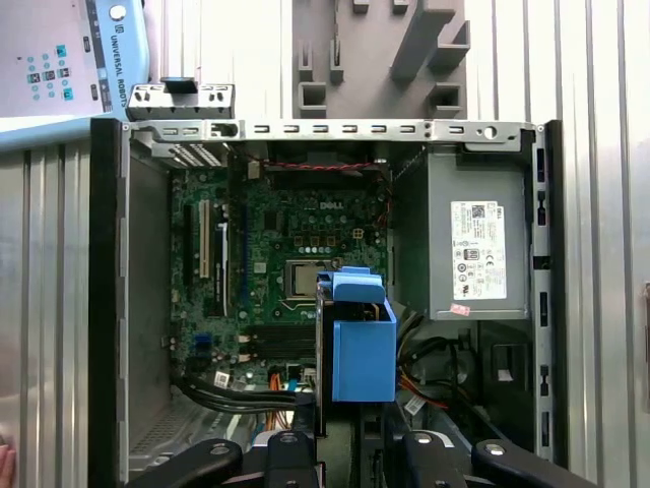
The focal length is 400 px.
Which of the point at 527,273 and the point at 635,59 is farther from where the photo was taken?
the point at 635,59

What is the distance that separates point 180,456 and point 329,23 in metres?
0.491

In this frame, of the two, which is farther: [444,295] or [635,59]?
[635,59]

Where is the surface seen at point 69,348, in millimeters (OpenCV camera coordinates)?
(-296, 115, 460)

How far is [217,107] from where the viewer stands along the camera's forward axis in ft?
1.108

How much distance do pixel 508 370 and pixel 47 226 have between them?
0.506 meters

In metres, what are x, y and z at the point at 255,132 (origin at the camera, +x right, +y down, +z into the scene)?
(-0.052, -0.087, 0.300)

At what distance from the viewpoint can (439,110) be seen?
0.436 m

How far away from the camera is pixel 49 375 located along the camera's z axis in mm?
459

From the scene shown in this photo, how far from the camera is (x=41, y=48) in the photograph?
444 millimetres

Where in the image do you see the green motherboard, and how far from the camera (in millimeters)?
(274, 255), 452 millimeters

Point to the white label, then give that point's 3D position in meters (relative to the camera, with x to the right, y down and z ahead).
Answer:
(477, 244), at (0.120, -0.004, 0.317)

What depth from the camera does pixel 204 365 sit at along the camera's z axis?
439mm

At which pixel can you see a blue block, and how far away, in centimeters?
[364, 351], 12.2 centimeters

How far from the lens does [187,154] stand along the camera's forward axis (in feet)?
1.259

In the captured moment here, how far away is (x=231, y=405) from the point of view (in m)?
0.377

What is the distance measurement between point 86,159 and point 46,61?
111mm

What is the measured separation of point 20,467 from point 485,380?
53.6 centimetres

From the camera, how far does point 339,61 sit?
1.473 feet

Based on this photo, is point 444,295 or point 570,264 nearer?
point 444,295
